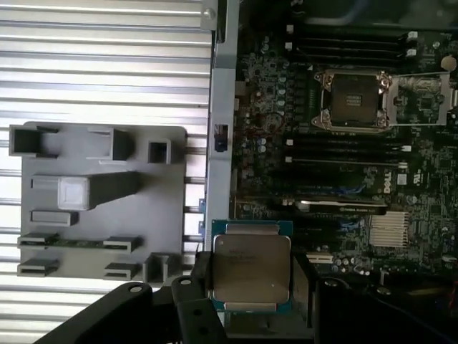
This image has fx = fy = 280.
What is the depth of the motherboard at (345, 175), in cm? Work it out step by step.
Real size ≈ 30.8 cm
Opposite edges: (342, 273), (352, 27)
Size in the image = √((352 - 342)² + (273 - 27)²) = 246 px
Depth = focal length · real size / size in the image = 280 · 30.8 / 246 = 35.1 cm
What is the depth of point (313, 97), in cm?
35.1
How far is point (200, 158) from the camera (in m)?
0.38
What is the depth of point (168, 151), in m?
0.34
